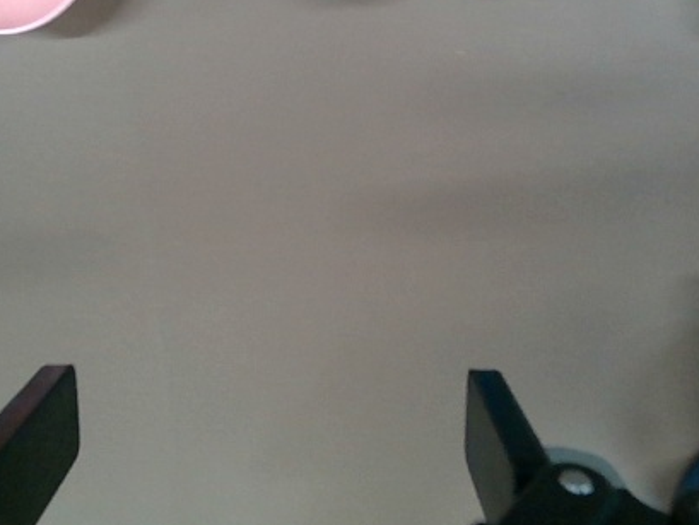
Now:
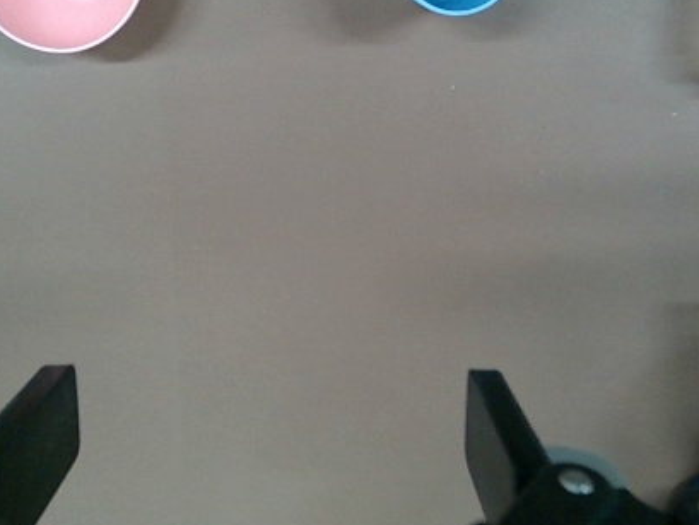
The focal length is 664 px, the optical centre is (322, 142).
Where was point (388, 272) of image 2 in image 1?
[392, 259]
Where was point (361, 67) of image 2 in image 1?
[356, 33]
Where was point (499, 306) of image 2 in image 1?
[513, 288]
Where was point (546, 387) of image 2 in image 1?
[561, 367]
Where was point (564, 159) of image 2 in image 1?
[584, 128]
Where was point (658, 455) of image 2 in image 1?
[675, 427]
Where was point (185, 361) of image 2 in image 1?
[173, 364]
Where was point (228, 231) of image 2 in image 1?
[212, 224]
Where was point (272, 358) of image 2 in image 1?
[268, 355]
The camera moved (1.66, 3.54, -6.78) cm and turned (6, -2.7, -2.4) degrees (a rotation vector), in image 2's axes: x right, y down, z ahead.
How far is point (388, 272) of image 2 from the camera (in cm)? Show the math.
Match in image 1: (392, 259)
Lens distortion: small
With the camera's turn undone = (392, 259) rotated by (-6, 2.7, 2.4) degrees = (419, 337)
Parallax in y = 337 - 272 = 65 px
Pixels from centre = 337 - 142 = 195 px
Depth = (focal length * move down - pixels from centre * move ahead) / parallax = (664 * 3.54 - 195 * (-6.78)) / 65 = (2350.56 - (-1322.1)) / 65 = 3672.66 / 65 = 56.5 cm
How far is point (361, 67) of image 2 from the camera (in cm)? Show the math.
Match in image 1: (356, 33)
Lens distortion: small
With the camera's turn undone = (356, 33) rotated by (-6, 2.7, 2.4) degrees = (390, 105)
Parallax in y = 105 - 67 = 38 px
Pixels from centre = 105 - 142 = -37 px
Depth = (focal length * move down - pixels from centre * move ahead) / parallax = (664 * 3.54 - (-37) * (-6.78)) / 38 = (2350.56 - 250.86) / 38 = 2099.7 / 38 = 55.3 cm
